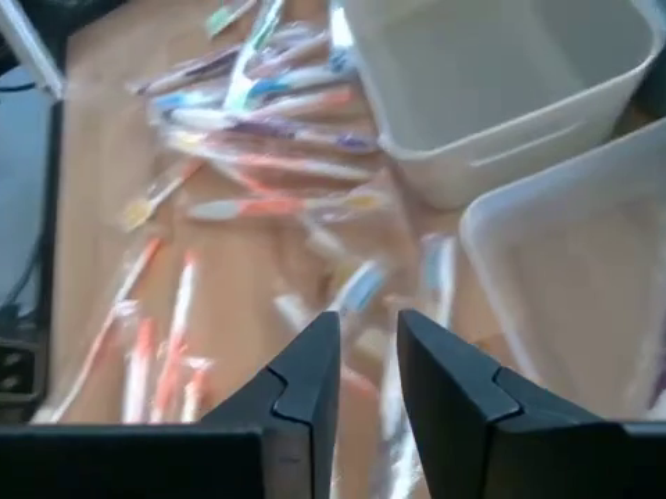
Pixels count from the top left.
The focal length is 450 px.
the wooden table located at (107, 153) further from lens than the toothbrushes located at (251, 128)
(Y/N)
Y
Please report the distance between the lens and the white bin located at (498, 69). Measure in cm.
Its depth is about 31.3cm.
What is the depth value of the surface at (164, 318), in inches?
13.4in.
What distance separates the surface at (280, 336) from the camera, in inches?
11.7in or so.
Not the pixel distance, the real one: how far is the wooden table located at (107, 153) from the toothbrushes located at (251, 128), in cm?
About 18.1cm apart.
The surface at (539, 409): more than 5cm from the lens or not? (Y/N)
Y
